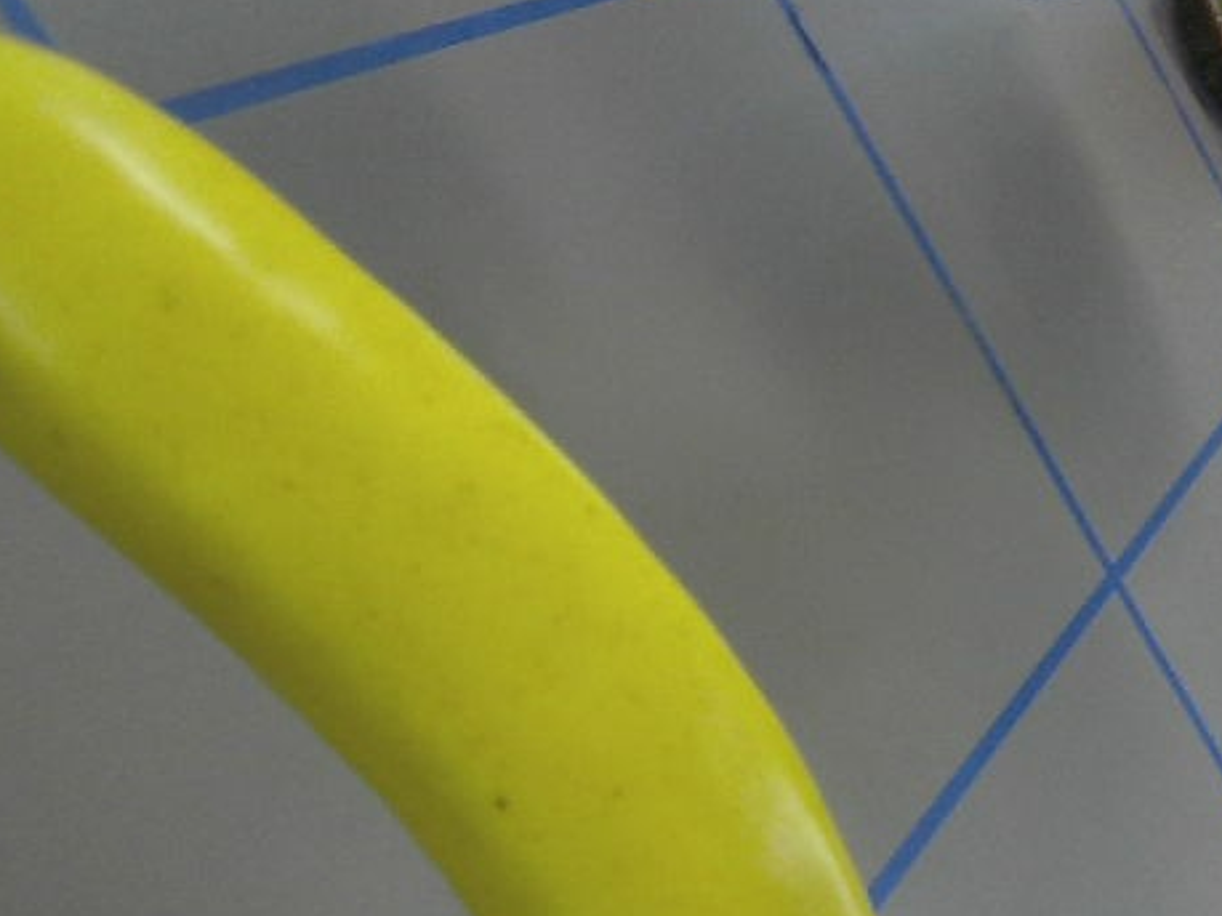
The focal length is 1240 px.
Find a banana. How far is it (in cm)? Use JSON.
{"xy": [214, 387], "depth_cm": 10.7}
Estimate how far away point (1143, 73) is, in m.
0.801
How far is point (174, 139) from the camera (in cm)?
11.2
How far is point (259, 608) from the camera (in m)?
0.108
